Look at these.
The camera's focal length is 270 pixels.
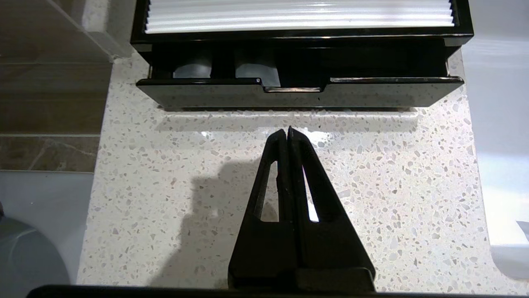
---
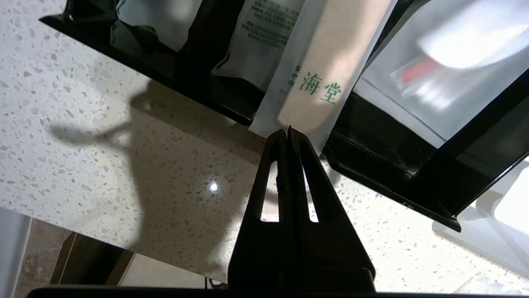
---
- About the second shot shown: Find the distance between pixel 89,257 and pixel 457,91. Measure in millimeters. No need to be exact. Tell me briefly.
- roughly 1016 mm
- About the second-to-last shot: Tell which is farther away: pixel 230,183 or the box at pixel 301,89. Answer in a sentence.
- It would be pixel 230,183.
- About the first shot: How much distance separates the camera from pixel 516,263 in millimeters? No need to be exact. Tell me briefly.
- Approximately 206 mm.
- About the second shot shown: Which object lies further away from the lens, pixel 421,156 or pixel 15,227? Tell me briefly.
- Pixel 15,227, I'd say.
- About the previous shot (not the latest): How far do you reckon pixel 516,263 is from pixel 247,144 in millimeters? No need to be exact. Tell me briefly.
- Straight line: 228 mm.
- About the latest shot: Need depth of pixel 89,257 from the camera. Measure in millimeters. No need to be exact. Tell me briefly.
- Close to 836 mm.
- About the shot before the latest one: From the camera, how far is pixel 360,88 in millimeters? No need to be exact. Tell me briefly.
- About 181 mm.
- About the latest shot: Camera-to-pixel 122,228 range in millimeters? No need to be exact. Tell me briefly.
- Estimated at 203 mm.
